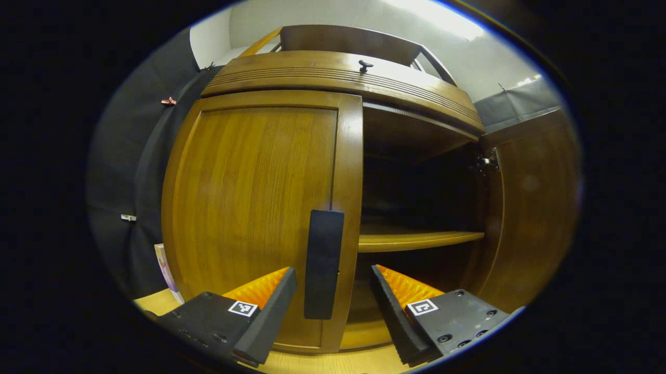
* **the surface at <301, 174> distance to camera (cm):** 17.6
* **the surface at <447, 169> z distance from camera (cm):** 35.6
* **the surface at <350, 212> depth (cm):** 17.4
